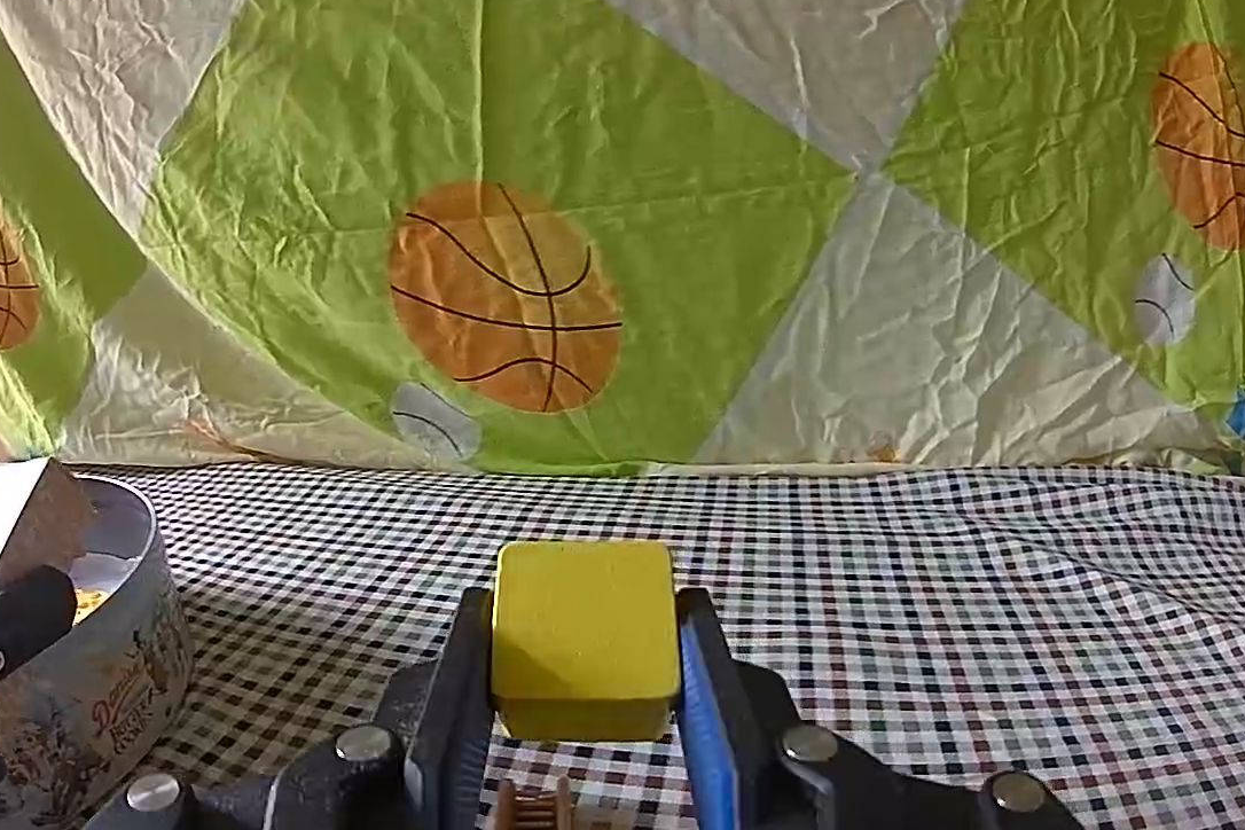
width (the yellow block)	0.028 m
depth at the yellow block	0.104 m
